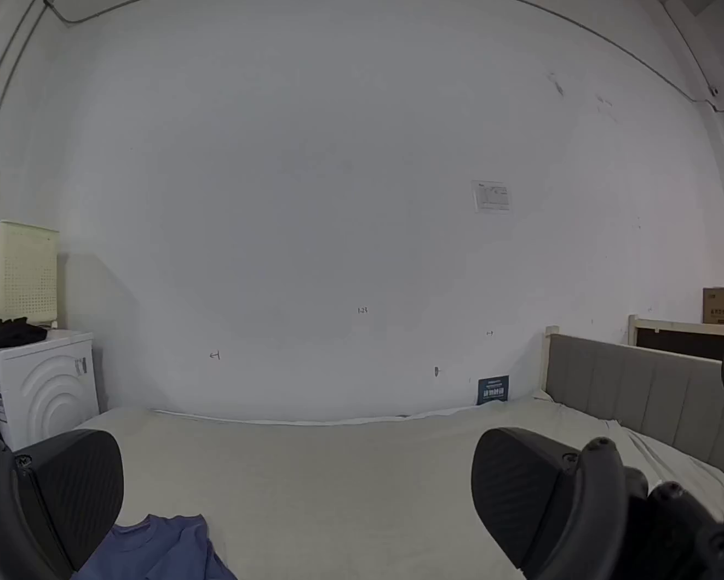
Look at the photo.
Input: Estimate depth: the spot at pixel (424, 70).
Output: 55.3 in.
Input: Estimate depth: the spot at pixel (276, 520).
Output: 22.7 in.
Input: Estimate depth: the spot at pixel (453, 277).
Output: 54.8 in.
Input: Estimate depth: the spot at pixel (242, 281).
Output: 49.3 in.
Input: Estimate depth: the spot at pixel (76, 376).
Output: 35.1 in.
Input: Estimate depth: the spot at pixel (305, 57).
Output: 51.5 in.
